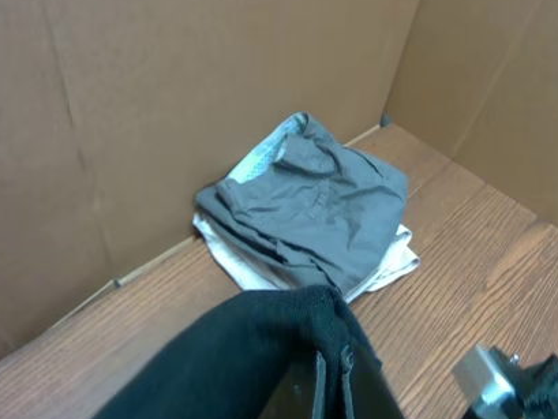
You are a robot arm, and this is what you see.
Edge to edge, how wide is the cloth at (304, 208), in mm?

roughly 265 mm

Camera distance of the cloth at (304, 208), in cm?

roughly 69.1 cm

